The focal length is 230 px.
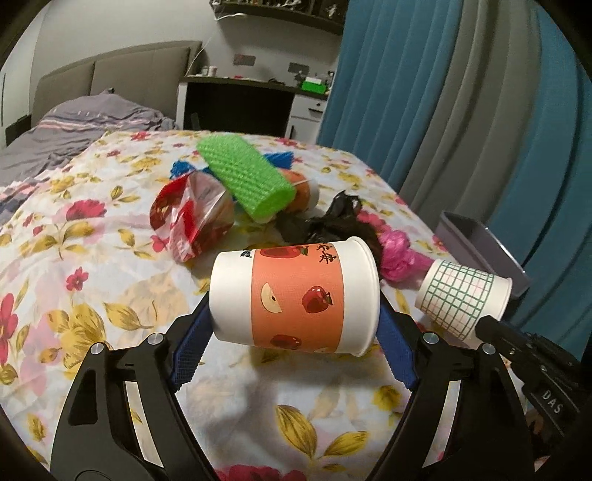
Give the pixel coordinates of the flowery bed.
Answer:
(74, 296)

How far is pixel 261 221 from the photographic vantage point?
8.43 inches

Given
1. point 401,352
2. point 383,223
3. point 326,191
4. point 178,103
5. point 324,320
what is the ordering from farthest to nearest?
point 178,103 → point 326,191 → point 383,223 → point 324,320 → point 401,352

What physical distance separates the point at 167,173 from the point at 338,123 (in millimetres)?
1040

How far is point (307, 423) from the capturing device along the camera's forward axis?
11.3cm

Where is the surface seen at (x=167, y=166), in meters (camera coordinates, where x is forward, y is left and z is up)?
(0.349, 0.228, 0.125)

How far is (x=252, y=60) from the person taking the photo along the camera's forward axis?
1.385 m

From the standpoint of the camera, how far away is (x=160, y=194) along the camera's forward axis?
0.634 ft

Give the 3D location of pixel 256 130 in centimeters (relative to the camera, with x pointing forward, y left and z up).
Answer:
(141.9, 24.8, 72.1)

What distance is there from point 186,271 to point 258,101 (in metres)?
1.435

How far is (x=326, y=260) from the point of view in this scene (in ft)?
0.351

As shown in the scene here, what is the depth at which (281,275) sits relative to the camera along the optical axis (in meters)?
0.103

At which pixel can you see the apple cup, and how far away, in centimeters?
(296, 296), 9.9 centimeters

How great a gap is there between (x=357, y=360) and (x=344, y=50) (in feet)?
4.786

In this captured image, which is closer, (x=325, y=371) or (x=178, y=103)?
(x=325, y=371)

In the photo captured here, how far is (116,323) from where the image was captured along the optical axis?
0.129m

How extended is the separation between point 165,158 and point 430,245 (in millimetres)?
523

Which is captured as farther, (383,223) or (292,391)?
(383,223)

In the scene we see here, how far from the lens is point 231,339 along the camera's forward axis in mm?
106
